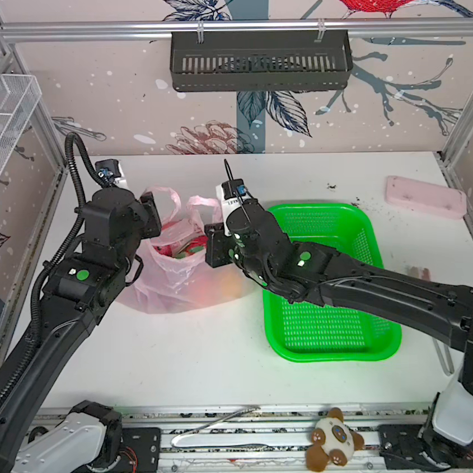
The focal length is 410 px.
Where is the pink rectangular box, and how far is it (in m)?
(435, 198), 1.108 m
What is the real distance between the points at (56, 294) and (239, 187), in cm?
31.5
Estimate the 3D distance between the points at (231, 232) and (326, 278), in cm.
14.8
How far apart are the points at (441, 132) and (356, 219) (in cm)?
49.1
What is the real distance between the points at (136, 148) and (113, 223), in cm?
74.7
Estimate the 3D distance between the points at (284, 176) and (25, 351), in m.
0.871
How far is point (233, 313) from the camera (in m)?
0.925
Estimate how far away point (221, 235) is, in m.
0.687
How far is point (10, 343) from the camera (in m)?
0.882
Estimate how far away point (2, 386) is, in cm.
42.6
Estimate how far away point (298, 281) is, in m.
0.568
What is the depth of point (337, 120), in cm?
121.0
